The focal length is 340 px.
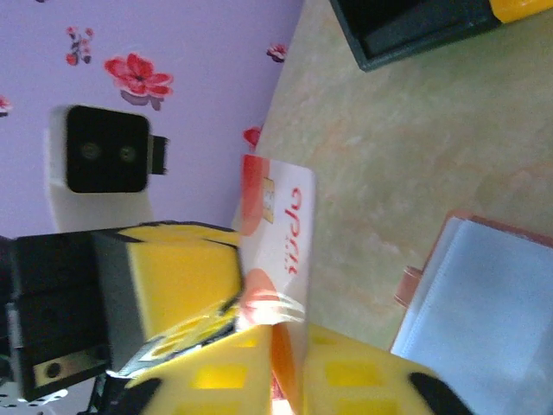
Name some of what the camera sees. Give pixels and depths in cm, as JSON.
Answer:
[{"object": "credit card", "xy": [278, 216], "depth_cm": 9.0}]

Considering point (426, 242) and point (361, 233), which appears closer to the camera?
point (426, 242)

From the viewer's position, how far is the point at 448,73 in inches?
9.14

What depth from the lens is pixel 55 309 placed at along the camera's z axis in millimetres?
137

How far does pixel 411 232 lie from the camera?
22.4 cm

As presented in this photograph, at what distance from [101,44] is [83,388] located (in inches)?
21.16

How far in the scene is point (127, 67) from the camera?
0.60 m

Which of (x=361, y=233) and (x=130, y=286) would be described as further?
(x=361, y=233)

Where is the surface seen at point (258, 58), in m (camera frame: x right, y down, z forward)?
(-0.040, -0.300, 0.672)

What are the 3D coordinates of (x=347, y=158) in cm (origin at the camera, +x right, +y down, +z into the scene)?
(6.5, -4.7, 31.9)

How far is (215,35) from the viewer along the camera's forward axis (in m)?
0.64

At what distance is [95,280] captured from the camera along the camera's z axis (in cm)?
14.7

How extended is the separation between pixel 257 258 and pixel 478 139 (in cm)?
16.5

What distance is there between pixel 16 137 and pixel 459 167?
66.8 cm

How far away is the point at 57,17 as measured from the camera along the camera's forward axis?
0.55 meters

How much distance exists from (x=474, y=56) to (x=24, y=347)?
0.28 m

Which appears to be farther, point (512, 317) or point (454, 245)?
point (454, 245)

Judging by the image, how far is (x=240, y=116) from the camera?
682mm
